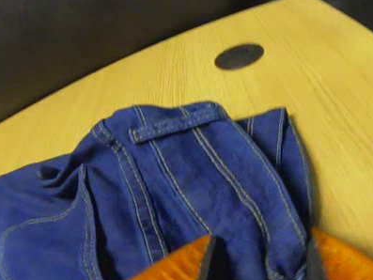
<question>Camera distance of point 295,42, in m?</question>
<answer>0.306 meters</answer>
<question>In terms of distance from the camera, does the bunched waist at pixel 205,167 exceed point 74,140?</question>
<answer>no</answer>
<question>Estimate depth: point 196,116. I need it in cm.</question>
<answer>20.4 centimeters</answer>
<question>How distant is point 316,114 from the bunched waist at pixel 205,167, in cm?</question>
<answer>10.3 centimeters</answer>
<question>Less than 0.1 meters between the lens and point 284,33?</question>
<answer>no</answer>
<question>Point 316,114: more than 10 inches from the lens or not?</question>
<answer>no</answer>
